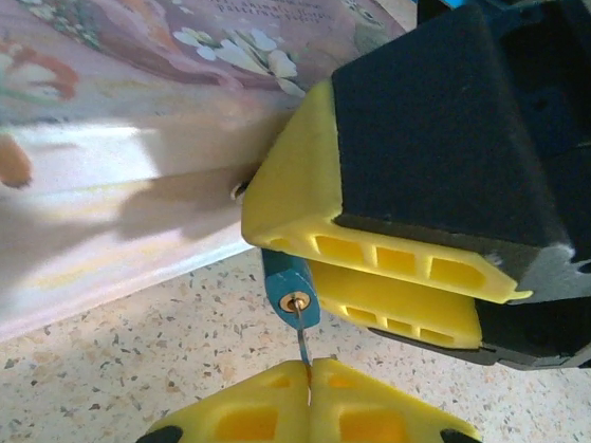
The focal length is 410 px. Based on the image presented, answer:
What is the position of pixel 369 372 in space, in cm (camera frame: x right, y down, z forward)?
(3.2, 6.6, 17.6)

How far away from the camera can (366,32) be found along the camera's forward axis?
167 millimetres

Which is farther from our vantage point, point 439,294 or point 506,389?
point 506,389

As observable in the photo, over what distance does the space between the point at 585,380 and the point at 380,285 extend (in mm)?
226

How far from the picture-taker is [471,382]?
20.2cm

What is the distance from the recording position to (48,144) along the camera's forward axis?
0.068 m

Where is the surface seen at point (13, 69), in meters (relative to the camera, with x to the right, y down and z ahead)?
(-0.047, -0.025, 0.070)

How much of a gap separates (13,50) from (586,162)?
0.330 feet

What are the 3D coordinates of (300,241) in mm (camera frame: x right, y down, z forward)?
(1, 4, 85)

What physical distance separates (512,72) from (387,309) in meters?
0.065

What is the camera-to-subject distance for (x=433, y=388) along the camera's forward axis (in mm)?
188

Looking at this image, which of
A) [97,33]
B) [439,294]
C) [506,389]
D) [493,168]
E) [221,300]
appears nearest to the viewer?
[493,168]

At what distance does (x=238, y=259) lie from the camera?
0.180 meters

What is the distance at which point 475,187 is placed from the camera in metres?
0.065

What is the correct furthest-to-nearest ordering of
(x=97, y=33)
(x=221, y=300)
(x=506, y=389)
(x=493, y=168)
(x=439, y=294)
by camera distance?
(x=506, y=389)
(x=221, y=300)
(x=439, y=294)
(x=97, y=33)
(x=493, y=168)

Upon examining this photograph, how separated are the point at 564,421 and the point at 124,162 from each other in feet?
0.846

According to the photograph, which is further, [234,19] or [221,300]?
[221,300]

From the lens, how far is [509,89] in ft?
0.241

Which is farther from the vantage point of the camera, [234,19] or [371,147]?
[234,19]

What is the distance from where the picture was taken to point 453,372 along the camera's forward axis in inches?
7.89

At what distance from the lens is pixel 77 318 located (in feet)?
0.439

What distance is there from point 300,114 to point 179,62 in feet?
0.099

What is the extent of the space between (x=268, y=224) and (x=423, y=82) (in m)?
0.042
